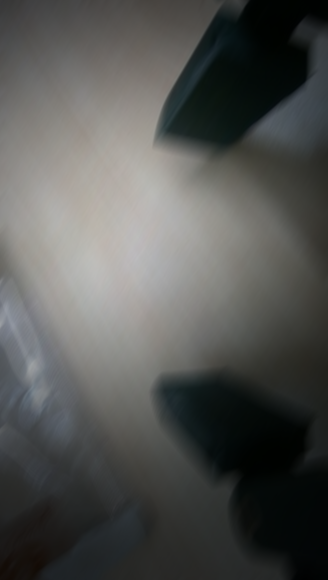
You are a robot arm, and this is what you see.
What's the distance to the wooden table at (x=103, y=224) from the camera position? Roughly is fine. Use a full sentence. The wooden table at (x=103, y=224) sits 125 millimetres from the camera.
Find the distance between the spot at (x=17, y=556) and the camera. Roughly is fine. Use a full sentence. The spot at (x=17, y=556) has a depth from the camera of 87 millimetres.
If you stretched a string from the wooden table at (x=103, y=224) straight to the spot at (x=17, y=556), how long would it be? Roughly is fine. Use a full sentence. Taking depth into account, the wooden table at (x=103, y=224) and the spot at (x=17, y=556) are 113 millimetres apart.
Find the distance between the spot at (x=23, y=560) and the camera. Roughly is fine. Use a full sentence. Judging by eye, the spot at (x=23, y=560) is 87 millimetres from the camera.
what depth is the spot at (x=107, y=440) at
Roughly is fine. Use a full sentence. The spot at (x=107, y=440) is at a depth of 125 millimetres.
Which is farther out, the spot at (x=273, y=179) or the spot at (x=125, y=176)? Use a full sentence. Looking at the spot at (x=273, y=179) and the spot at (x=125, y=176), the one further back is the spot at (x=125, y=176).
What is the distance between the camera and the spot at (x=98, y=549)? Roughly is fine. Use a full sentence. Looking through the camera, the spot at (x=98, y=549) is about 97 millimetres away.
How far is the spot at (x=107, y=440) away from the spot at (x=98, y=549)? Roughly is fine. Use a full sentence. A string stretched from the spot at (x=107, y=440) to the spot at (x=98, y=549) would measure 35 millimetres.
